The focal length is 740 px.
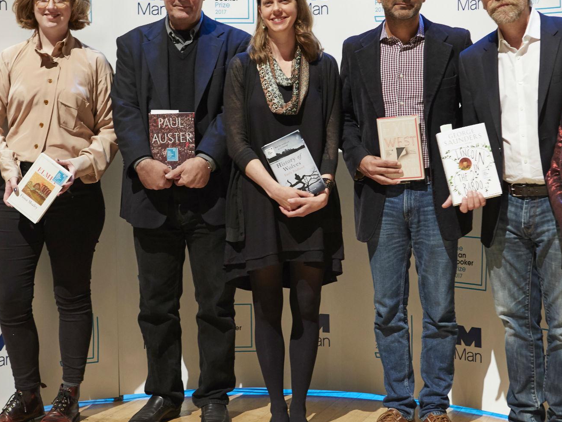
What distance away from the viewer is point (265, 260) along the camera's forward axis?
3255 mm

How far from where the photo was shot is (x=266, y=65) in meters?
3.26

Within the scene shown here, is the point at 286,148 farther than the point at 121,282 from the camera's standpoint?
No

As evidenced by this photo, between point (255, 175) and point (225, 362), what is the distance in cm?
104

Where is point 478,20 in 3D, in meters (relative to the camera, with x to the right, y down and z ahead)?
(1.05, -1.01, 3.84)

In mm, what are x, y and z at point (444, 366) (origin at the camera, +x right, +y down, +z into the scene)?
(743, 709, 3362)

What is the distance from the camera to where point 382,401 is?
12.9 ft

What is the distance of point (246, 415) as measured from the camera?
391 centimetres

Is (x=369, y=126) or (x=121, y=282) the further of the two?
(x=121, y=282)

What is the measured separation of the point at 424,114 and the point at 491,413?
1701mm

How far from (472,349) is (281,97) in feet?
5.76

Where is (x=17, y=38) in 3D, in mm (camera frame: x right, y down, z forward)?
(-1367, -901, 3966)

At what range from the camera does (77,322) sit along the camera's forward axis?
381 cm

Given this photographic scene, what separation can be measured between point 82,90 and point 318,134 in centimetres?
121

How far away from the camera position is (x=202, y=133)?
3540 millimetres

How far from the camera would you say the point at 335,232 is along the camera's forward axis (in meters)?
3.33

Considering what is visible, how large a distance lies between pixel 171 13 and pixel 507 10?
154 centimetres

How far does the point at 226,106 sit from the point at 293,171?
0.43 meters

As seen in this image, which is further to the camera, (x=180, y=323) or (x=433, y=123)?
(x=180, y=323)

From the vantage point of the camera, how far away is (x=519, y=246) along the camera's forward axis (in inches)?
121

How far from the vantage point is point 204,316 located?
12.1 ft
